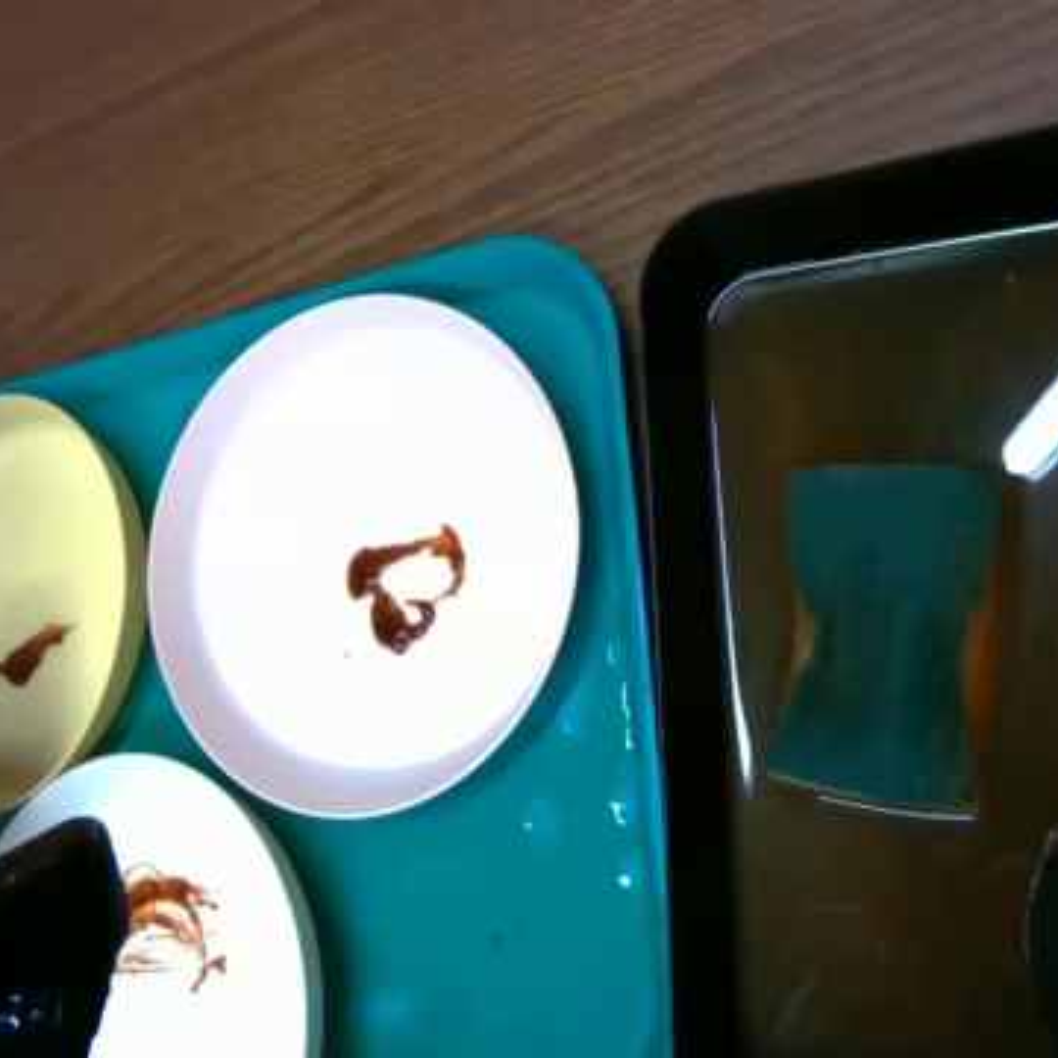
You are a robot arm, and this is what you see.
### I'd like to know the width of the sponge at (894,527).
About 5.1 cm

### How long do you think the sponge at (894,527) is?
About 9.0 cm

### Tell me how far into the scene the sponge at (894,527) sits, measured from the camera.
About 25.3 cm

